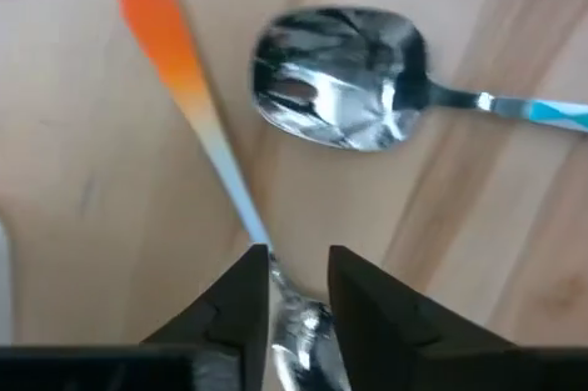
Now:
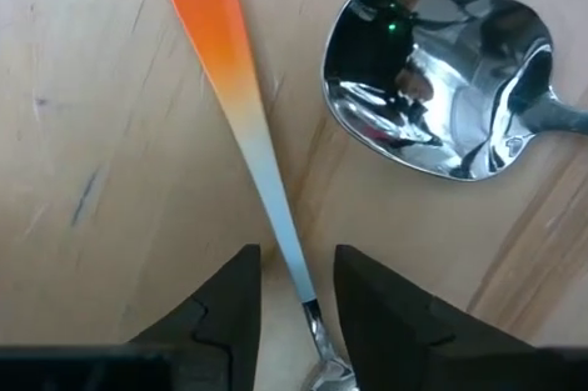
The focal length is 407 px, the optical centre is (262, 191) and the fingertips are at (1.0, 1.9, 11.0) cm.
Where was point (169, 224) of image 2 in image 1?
[156, 209]
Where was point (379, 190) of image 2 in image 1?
[312, 167]
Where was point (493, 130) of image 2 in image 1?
[385, 113]
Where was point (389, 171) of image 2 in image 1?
[316, 151]
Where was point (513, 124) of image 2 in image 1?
[400, 106]
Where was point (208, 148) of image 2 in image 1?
[177, 147]
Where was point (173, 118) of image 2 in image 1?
[148, 126]
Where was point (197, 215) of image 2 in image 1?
[176, 200]
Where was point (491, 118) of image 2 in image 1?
[380, 104]
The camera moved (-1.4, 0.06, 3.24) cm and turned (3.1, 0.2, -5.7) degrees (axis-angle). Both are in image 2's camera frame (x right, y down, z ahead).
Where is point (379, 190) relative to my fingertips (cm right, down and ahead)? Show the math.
Same point in image 1: (312, 167)
Lens distortion: small
With the camera's turn undone = (312, 167) rotated by (-3.1, -0.2, 5.7) degrees = (312, 194)
Shift in x = 312 - 379 = -67 px
Pixels from centre = 312 - 262 = 50 px
Depth = (focal length * move right - pixels from centre * move ahead) / shift = (407 * (-1.4) - 50 * 3.24) / (-67) = (-569.8 - 162) / (-67) = -731.8 / (-67) = 10.9 cm
Right of the camera = (x - centre x) * depth / focal length = (379 - 262) * 10.9 / 407 = 3.1 cm
Down from the camera = (y - centre y) * depth / focal length = (190 - 191) * 10.9 / 407 = 0.0 cm
From the fingertips = (right, down, depth) - fingertips = (3.1, 0.0, 10.9) - (1.0, 1.9, 11.0) = (2.1, -1.9, -0.1) cm
Between the fingers? no
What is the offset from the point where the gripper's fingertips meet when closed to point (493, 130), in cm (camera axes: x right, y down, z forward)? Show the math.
Same point in image 1: (385, 113)
Lens distortion: small
With the camera's turn undone = (385, 113) rotated by (-3.1, -0.2, 5.7) degrees = (388, 148)
Shift in x = 388 - 493 = -105 px
Pixels from centre = 388 - 262 = 126 px
Depth = (focal length * move right - pixels from centre * move ahead) / shift = (407 * (-1.4) - 126 * 3.24) / (-105) = (-569.8 - 408.24) / (-105) = -978.04 / (-105) = 9.3 cm
Right of the camera = (x - centre x) * depth / focal length = (493 - 262) * 9.3 / 407 = 5.3 cm
Down from the camera = (y - centre y) * depth / focal length = (130 - 191) * 9.3 / 407 = -1.4 cm
From the fingertips = (right, down, depth) - fingertips = (5.3, -1.4, 9.3) - (1.0, 1.9, 11.0) = (4.3, -3.3, -1.7) cm
Between the fingers? no
